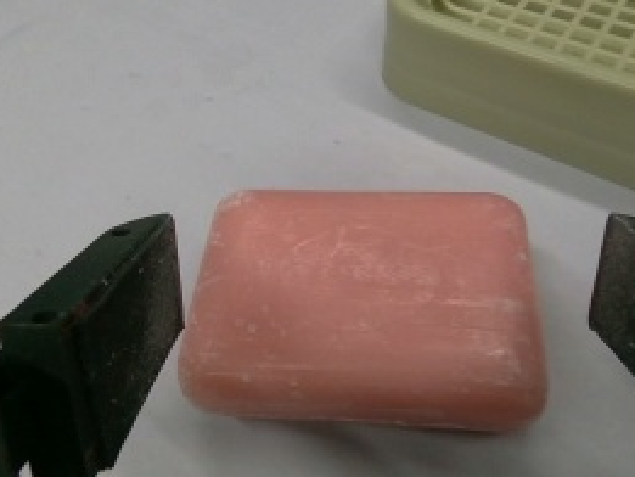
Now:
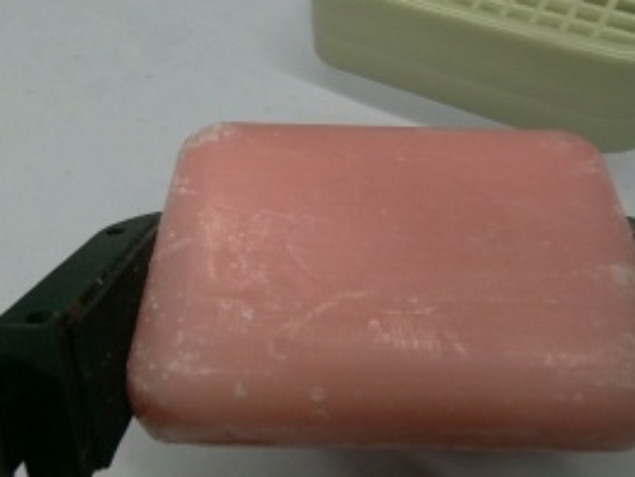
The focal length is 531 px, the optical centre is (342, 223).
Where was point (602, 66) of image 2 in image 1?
out of view
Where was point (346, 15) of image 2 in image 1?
[428, 52]
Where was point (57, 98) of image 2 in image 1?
[114, 117]
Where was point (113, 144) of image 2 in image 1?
[175, 170]
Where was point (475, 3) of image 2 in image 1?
[557, 46]
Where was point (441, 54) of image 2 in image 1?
[528, 99]
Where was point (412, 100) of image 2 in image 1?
[488, 142]
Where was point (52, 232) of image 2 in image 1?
hidden
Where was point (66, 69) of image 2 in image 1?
[124, 87]
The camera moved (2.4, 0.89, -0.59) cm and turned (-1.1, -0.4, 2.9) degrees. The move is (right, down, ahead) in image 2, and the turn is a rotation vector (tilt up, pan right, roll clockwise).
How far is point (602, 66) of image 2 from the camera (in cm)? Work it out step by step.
Same point in image 1: out of view, so can't triangulate
Estimated depth ≈ 13.7 cm
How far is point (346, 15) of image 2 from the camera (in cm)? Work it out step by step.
Same point in image 1: (428, 52)
Lens distortion: small
With the camera's turn undone = (428, 52) rotated by (1.1, 0.4, -2.9) degrees = (423, 36)
Shift in x = 423 − 346 = 77 px
Pixels from centre = 423 − 342 = 81 px
Depth = (focal length × move right − pixels from centre × move ahead) / shift = (531 × 2.4 − 81 × (-0.59)) / 77 = (1274.4 − (-47.79)) / 77 = 1322.19 / 77 = 17.2 cm
